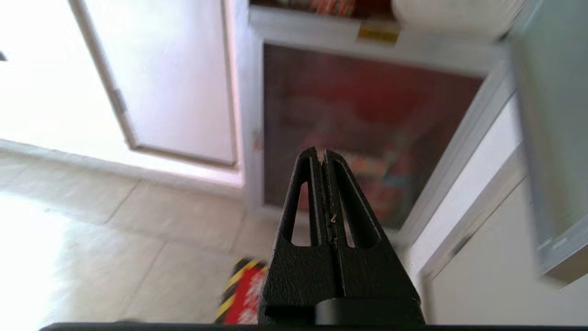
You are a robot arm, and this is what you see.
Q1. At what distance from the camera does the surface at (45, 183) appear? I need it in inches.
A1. Approximately 57.2 in.

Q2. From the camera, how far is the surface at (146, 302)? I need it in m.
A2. Approximately 1.120 m.

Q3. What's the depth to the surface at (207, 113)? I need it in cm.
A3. Approximately 122.8 cm.

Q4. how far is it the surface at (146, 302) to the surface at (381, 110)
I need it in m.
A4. Approximately 1.092 m.

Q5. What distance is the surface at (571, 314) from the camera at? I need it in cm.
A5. Approximately 46.4 cm.

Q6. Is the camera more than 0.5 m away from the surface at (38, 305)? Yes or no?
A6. Yes.

